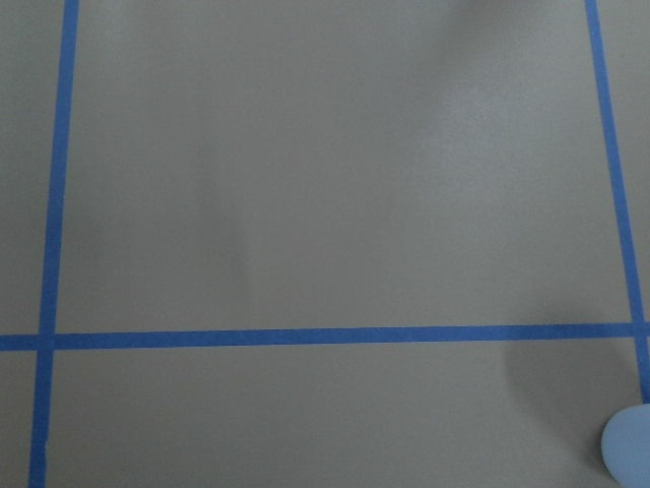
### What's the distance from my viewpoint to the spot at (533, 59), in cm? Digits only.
36.1

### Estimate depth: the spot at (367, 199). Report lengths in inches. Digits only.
13.1

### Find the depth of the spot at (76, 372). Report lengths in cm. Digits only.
29.8

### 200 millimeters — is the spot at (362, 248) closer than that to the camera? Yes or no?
no

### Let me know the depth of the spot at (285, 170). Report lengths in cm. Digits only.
33.0

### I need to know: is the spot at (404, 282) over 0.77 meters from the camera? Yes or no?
no

